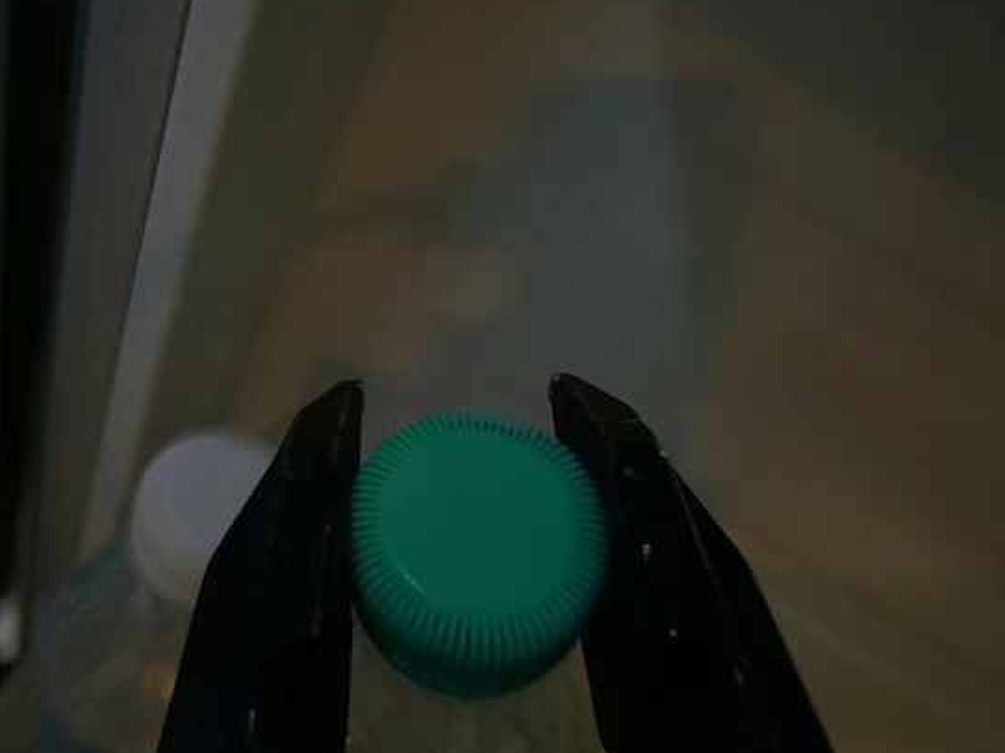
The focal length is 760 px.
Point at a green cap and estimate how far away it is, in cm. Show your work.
Position in the image: (479, 522)
Edges: (479, 416), (479, 694)
Span in the image = 694 - 416 = 278 px
Actual span: about 3.0 cm
Depth = focal length * actual span / span in the image = 760 * 3.0 / 278 = 8.2 cm
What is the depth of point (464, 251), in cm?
23.1
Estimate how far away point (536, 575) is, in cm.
7.5
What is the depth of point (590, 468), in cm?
9.0
